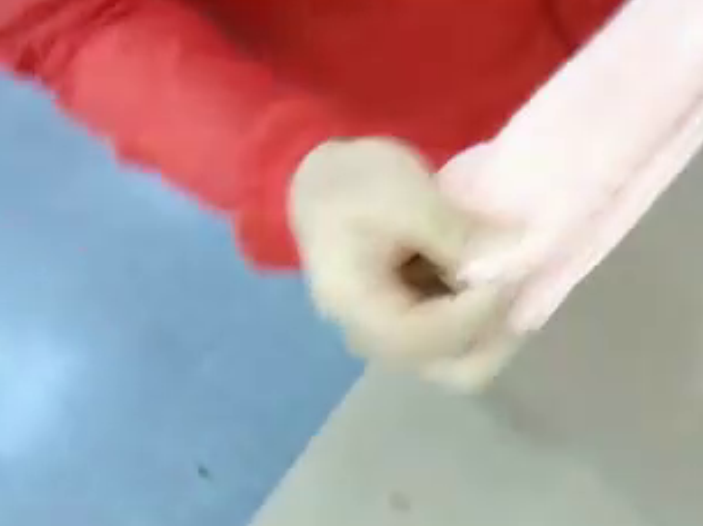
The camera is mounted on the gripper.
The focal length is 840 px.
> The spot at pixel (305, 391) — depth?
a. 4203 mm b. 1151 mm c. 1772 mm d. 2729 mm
c.
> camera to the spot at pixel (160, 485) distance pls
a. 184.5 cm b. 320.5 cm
a.
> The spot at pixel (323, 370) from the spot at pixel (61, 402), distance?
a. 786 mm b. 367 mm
a.
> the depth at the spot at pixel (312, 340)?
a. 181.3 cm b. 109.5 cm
a.
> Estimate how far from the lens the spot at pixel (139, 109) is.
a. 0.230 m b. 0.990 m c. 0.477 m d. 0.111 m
c.
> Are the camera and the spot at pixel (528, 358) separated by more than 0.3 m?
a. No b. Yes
b.
